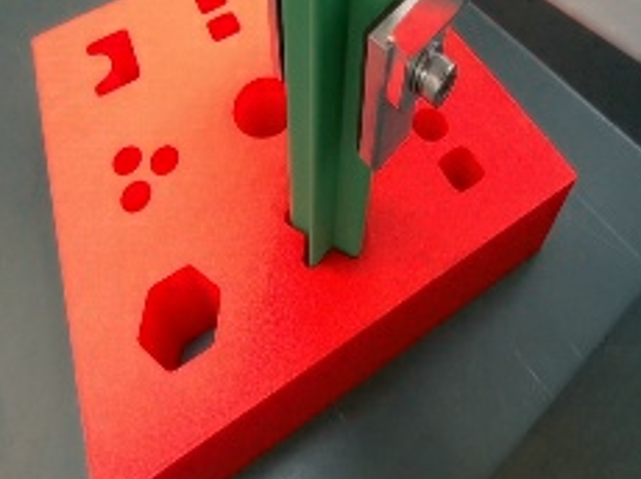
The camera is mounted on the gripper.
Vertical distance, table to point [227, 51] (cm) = 5
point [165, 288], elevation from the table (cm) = 5
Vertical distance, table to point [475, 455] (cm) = 0
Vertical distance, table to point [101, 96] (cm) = 5
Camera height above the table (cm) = 22
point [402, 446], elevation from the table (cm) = 0
